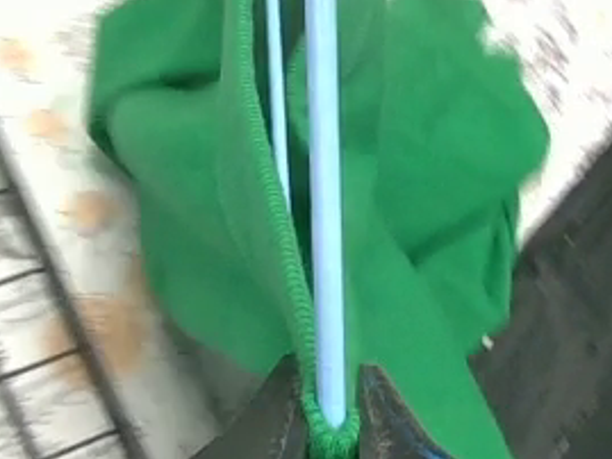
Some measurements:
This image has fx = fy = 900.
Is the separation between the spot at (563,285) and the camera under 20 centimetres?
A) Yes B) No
B
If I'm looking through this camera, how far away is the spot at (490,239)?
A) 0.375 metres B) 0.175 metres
A
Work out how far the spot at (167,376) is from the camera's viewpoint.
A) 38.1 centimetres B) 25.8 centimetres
A
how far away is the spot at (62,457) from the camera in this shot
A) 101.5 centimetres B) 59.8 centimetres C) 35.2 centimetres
C
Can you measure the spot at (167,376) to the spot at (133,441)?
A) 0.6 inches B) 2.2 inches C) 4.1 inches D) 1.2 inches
D
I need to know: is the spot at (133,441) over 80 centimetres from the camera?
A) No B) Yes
A
